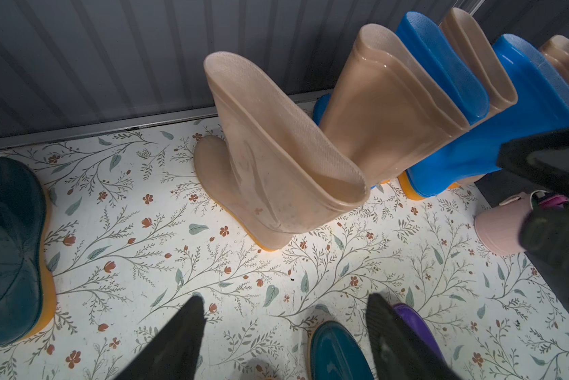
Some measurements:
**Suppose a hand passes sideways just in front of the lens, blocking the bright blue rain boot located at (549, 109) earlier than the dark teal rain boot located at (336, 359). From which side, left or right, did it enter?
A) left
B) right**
B) right

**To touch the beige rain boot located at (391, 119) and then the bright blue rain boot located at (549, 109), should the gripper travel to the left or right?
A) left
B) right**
B) right

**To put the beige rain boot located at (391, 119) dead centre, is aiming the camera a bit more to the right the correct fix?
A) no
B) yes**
B) yes

